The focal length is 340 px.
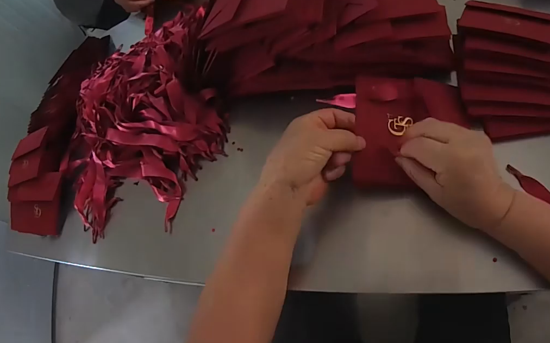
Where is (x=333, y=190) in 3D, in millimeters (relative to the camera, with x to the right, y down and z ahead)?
(73, 24, 413)

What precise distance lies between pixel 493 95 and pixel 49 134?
876mm

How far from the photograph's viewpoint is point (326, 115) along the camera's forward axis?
0.37 metres

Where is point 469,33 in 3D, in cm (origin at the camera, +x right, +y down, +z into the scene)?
(24.6, -19.2, 35.9)

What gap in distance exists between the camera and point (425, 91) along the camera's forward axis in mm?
365

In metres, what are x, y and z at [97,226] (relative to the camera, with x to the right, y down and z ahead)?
(-0.327, 0.089, 0.544)

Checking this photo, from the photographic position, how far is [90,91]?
23.97 inches

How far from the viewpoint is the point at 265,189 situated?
32.3cm

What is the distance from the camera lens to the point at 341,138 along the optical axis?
1.093 feet

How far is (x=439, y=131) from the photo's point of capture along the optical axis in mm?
278

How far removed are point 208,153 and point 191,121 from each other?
5.6cm

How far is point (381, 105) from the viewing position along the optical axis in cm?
36.4

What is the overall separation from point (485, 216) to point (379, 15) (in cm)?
25.8

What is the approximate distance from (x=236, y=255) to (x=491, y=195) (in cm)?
25.1

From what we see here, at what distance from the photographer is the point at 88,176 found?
57.8cm

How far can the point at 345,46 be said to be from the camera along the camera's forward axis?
372mm
